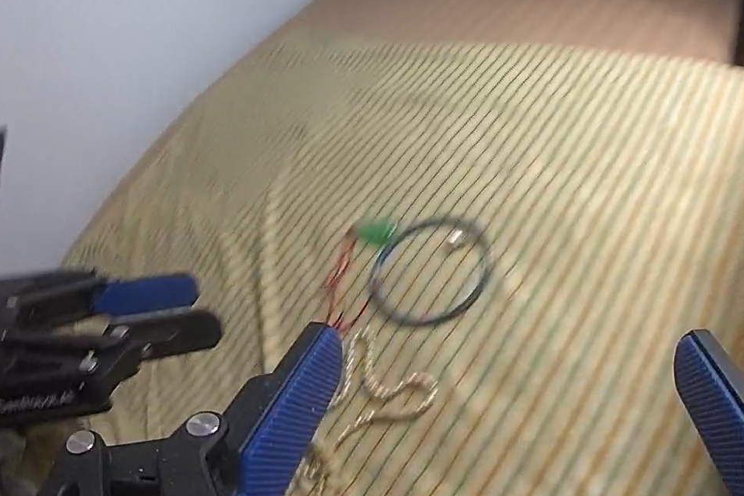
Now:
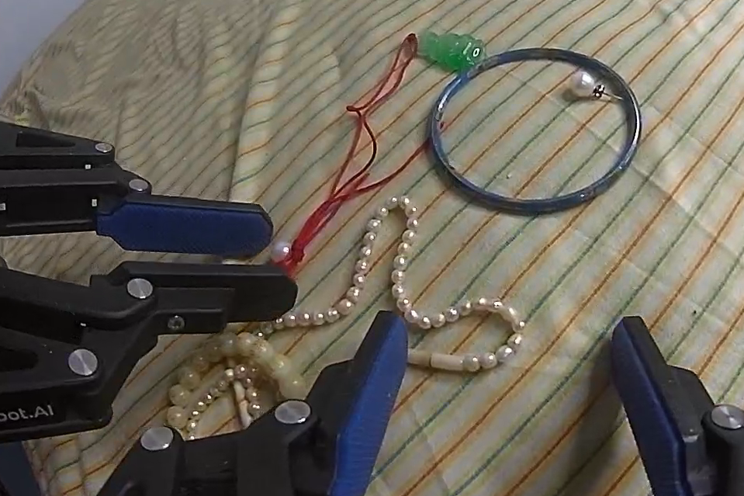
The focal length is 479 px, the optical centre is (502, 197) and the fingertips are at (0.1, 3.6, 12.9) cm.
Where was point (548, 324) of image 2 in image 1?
[448, 383]
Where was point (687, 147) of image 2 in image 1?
[522, 262]
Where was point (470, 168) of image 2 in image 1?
[398, 305]
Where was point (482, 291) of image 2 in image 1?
[412, 372]
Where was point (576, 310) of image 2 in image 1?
[462, 373]
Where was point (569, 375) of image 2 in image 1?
[462, 408]
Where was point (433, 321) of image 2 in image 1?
[388, 394]
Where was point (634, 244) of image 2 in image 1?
[492, 329]
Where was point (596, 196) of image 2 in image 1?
[469, 306]
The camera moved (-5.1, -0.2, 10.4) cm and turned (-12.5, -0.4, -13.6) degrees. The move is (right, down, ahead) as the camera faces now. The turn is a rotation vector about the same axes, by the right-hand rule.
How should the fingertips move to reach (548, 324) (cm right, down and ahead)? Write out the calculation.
Same point in image 1: (448, 383)
Lens distortion: too large to triangulate
Estimated depth: about 12.6 cm
Right of the camera = (x - centre x) * depth / focal length = (548 - 502) * 12.6 / 479 = 1.2 cm
Down from the camera = (y - centre y) * depth / focal length = (324 - 197) * 12.6 / 479 = 3.3 cm
From the fingertips = (right, down, depth) - fingertips = (1.2, 3.3, 12.6) - (0.1, 3.6, 12.9) = (1.1, -0.3, -0.3) cm
Would the fingertips close on that exact spot? yes
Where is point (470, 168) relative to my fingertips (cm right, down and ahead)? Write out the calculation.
Same point in image 1: (398, 305)
Lens distortion: too large to triangulate
Estimated depth: about 15.4 cm
Right of the camera = (x - centre x) * depth / focal length = (470 - 502) * 15.4 / 479 = -1.0 cm
Down from the camera = (y - centre y) * depth / focal length = (168 - 197) * 15.4 / 479 = -0.9 cm
From the fingertips = (right, down, depth) - fingertips = (-1.0, -0.9, 15.4) - (0.1, 3.6, 12.9) = (-1.1, -4.5, 2.5) cm
Would the fingertips close on that exact spot? no
